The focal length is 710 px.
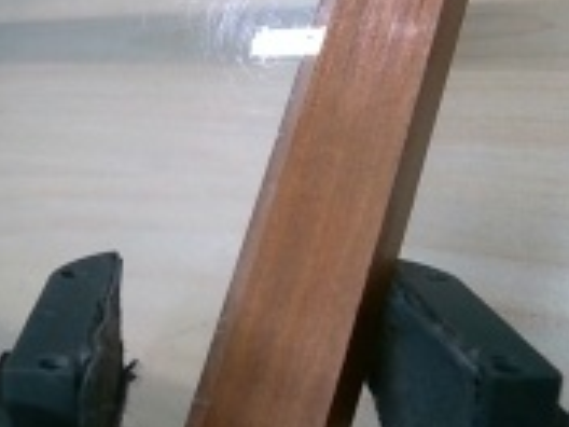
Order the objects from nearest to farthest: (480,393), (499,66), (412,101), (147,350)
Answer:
1. (480,393)
2. (412,101)
3. (147,350)
4. (499,66)

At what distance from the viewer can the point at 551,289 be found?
5.83 inches

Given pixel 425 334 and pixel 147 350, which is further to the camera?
pixel 147 350

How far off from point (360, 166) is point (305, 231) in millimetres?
11

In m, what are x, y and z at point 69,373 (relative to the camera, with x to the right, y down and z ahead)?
(-0.022, 0.016, 0.069)

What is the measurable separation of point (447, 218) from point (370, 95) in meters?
0.074

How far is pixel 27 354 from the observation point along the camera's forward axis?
0.072 metres

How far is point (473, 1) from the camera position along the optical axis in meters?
0.198

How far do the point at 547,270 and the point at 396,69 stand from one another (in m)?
0.072

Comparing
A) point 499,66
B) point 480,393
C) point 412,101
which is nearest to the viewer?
point 480,393

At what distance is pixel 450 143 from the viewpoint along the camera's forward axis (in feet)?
0.578

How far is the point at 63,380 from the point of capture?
6.9cm

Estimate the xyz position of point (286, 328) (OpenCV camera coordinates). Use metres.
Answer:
(0.000, 0.015, 0.089)

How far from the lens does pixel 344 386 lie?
8.4cm

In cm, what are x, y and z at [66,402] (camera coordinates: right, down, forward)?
(-2.2, 1.9, 6.9)

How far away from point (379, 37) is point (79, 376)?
0.061m

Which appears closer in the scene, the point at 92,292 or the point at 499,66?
the point at 92,292

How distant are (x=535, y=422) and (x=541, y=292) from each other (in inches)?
3.21

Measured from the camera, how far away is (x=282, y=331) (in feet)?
0.291

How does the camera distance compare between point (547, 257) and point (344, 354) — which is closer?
point (344, 354)

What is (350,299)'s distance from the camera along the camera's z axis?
0.087 metres

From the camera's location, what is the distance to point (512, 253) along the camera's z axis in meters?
0.155
